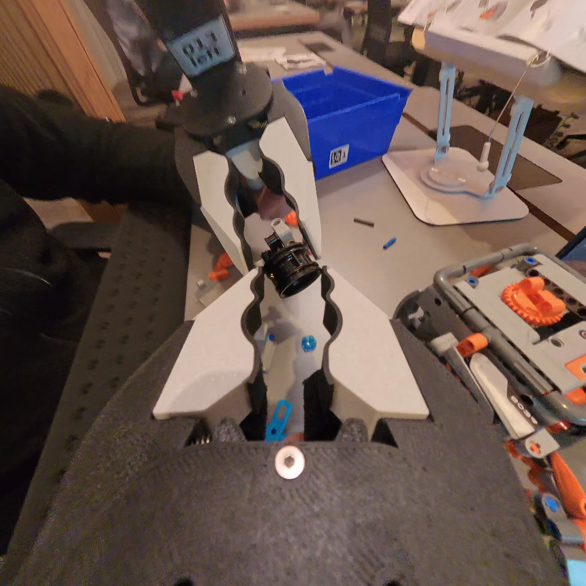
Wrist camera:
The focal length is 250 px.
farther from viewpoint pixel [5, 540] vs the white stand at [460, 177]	The white stand at [460, 177].
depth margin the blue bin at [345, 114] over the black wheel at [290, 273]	23.7 centimeters.
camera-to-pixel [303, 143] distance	16.8 centimeters.
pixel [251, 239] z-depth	36.2 centimeters.
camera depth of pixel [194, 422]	6.0 centimeters.
